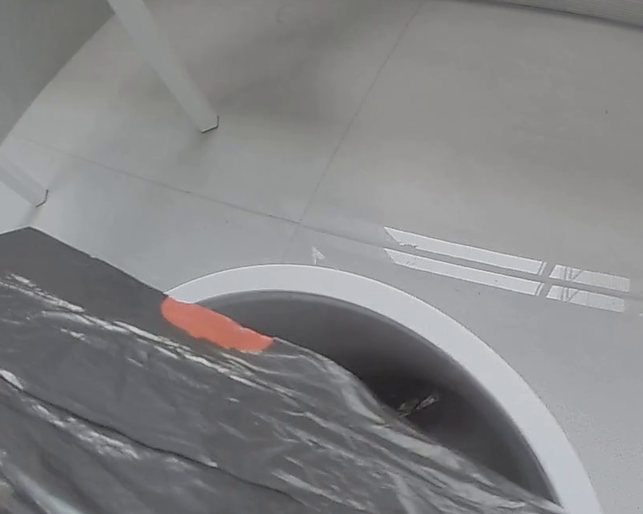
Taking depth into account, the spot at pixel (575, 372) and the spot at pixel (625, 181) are 227 millimeters apart.
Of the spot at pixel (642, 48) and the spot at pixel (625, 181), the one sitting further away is the spot at pixel (642, 48).
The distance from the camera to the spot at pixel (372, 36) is 603 millimeters.
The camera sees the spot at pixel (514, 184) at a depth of 417 millimeters.
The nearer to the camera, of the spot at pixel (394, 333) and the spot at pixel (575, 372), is the spot at pixel (394, 333).
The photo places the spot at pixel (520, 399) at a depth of 121 millimeters.
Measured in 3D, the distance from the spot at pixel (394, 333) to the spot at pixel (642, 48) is 609 millimeters.
